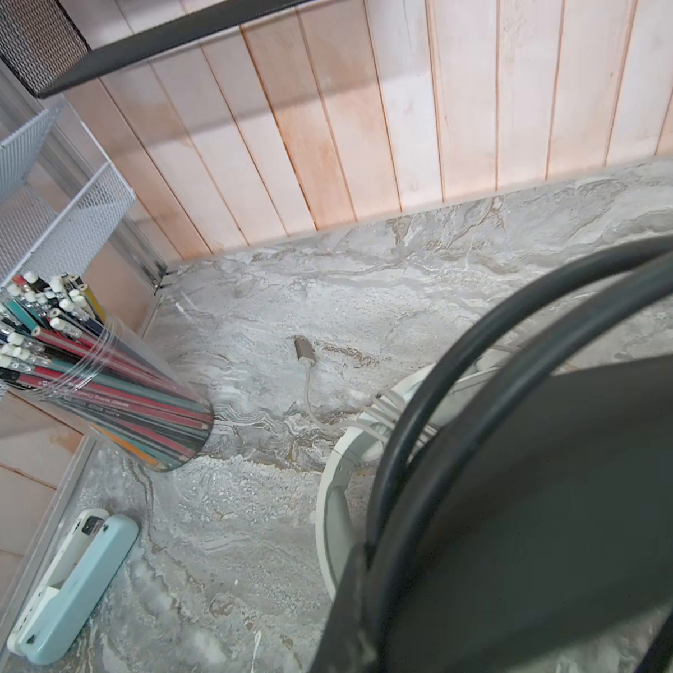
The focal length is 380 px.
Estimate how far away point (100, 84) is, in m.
0.46
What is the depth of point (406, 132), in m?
0.50
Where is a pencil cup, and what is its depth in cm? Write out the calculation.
Pixel: (121, 388)
Edge pixels: (34, 331), (207, 439)
Size in the image = √((207 - 34)² + (439 - 331)²) = 204 px
Real size ≈ 17.8 cm
Depth = focal length · real size / size in the image = 380 · 17.8 / 204 = 33.2 cm
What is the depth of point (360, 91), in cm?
46.5
